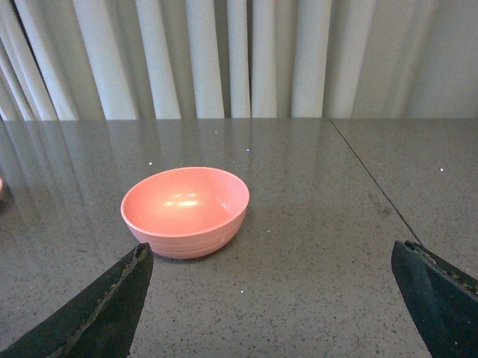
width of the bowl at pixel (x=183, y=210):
0.120 m.
